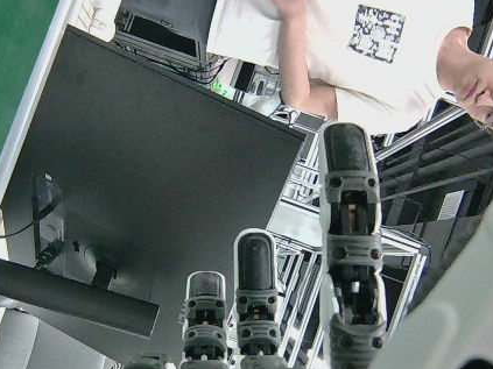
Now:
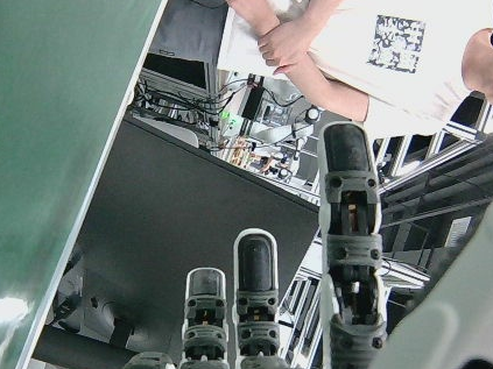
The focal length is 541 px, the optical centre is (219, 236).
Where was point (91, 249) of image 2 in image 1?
[72, 190]
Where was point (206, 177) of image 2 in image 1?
[185, 105]
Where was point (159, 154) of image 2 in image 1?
[136, 82]
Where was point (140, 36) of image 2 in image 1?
out of view
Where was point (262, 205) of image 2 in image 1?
[242, 133]
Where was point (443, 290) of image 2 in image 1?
on the gripper
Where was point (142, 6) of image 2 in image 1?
out of view
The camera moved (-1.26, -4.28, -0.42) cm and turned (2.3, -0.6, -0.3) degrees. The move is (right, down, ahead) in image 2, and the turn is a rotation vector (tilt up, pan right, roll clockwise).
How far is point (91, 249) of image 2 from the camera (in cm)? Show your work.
In image 1: (72, 190)
Lens distortion: small
With the camera's turn undone = (72, 190) rotated by (-2.3, 0.6, 0.3) degrees = (79, 211)
Shift in y = 211 - 249 = -38 px
Pixels from centre = 211 - 236 = -25 px
Depth = (focal length · move down - pixels from centre · move ahead) / shift = (541 · (-4.28) - (-25) · (-0.42)) / (-38) = (-2315.48 - 10.5) / (-38) = -2325.98 / (-38) = 61.2 cm
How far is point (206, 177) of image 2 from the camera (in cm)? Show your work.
In image 1: (185, 105)
Lens distortion: small
With the camera's turn undone = (185, 105) rotated by (-2.3, 0.6, 0.3) degrees = (192, 128)
Shift in y = 128 - 177 = -49 px
Pixels from centre = 128 - 236 = -108 px
Depth = (focal length · move down - pixels from centre · move ahead) / shift = (541 · (-4.28) - (-108) · (-0.42)) / (-49) = (-2315.48 - 45.36) / (-49) = -2360.84 / (-49) = 48.2 cm
